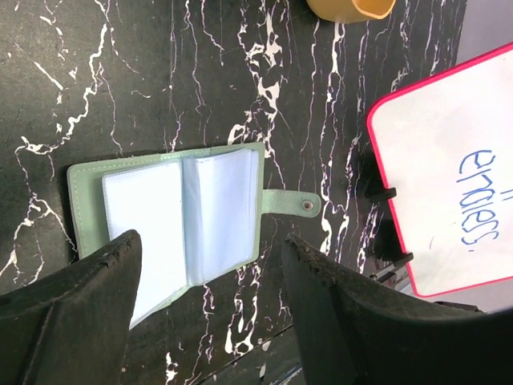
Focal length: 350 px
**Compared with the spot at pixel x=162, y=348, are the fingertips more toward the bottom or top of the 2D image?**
The fingertips are nearer the top of the 2D image than the spot at pixel x=162, y=348.

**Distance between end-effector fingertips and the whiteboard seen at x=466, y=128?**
Close to 0.358 metres.

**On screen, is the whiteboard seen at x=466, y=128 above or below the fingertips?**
The whiteboard seen at x=466, y=128 appears above the fingertips in the 2D image.

